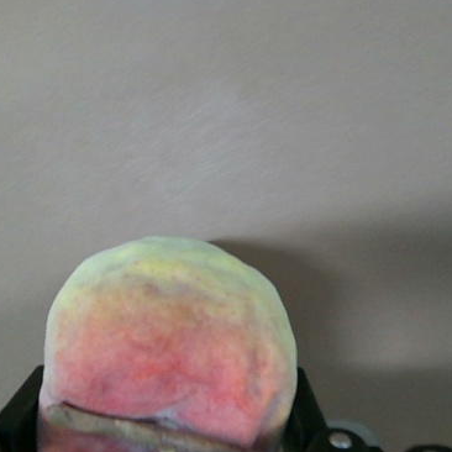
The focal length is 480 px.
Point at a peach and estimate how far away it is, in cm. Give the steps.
Position in the image: (169, 380)
Edges: (45, 367), (295, 379)
Size in pixels = sqrt((295 - 45)^2 + (379 - 367)^2) = 250 px
Actual size ≈ 6.3 cm
Depth = focal length * actual size / size in pixels = 480 * 6.3 / 250 = 12.1 cm
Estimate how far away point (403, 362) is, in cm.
16.4
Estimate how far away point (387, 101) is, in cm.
16.2
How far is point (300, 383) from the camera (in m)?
0.140
